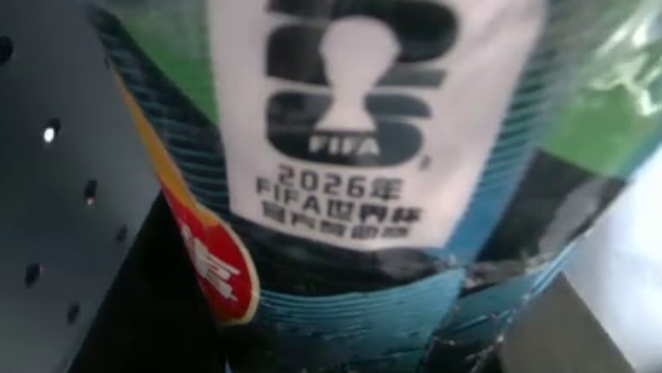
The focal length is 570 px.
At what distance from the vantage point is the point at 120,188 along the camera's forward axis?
0.500 feet

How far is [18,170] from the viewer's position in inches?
4.36

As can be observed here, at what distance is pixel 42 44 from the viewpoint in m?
0.106

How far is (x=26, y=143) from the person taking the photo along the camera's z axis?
0.364 feet

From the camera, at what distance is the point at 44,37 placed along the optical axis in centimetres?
10.6

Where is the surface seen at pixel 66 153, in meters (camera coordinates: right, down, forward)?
(-0.061, -0.007, 0.125)

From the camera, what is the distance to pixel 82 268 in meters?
0.146

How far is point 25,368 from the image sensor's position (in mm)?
135

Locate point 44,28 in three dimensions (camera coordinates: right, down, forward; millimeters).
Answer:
(-57, -31, 105)

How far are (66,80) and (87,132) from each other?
0.016 metres

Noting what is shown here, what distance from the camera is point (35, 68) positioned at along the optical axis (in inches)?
4.19

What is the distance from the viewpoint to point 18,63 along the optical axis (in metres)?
0.101

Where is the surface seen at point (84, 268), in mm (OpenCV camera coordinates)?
(-66, 22, 147)

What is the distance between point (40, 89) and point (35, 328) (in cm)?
6.1
